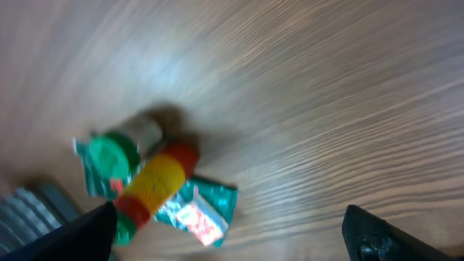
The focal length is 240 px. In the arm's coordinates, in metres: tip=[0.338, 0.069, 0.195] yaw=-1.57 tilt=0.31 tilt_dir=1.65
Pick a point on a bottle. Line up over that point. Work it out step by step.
Bottle: at (156, 183)
Spot straight below the gripper: (285, 85)
Error right in the picture ~ -0.131 m
Error up in the picture ~ -0.110 m
Picture right, in the arm's axes = (cos(yaw), sin(yaw)) = (cos(-1.57), sin(-1.57)) = (0.001, -1.000)
Picture up, in the arm's axes = (-sin(yaw), cos(yaw)) = (1.000, 0.001)
Move = error right * picture right + error up * picture up = -0.131 * (0.001, -1.000) + (-0.110) * (1.000, 0.001) = (-0.110, 0.131) m
Target = tip + move = (0.338, 0.069) + (-0.110, 0.131) = (0.228, 0.200) m
Distance to move = sqrt((-0.110)**2 + 0.131**2) = 0.171 m
Lined up before moving (within 0.02 m)? 0.171 >= 0.02, so no
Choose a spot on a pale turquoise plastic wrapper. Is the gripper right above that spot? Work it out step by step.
Pale turquoise plastic wrapper: at (220, 194)
Spot straight below the gripper: (285, 85)
Error right in the picture ~ -0.081 m
Error up in the picture ~ -0.180 m
Picture right, in the arm's axes = (cos(yaw), sin(yaw)) = (cos(-1.57), sin(-1.57)) = (0.001, -1.000)
Picture up, in the arm's axes = (-sin(yaw), cos(yaw)) = (1.000, 0.001)
Move = error right * picture right + error up * picture up = -0.081 * (0.001, -1.000) + (-0.180) * (1.000, 0.001) = (-0.180, 0.081) m
Target = tip + move = (0.338, 0.069) + (-0.180, 0.081) = (0.158, 0.150) m
Distance to move = sqrt((-0.180)**2 + 0.081**2) = 0.197 m
Lined up (within 0.02 m)? 0.197 >= 0.02, so no
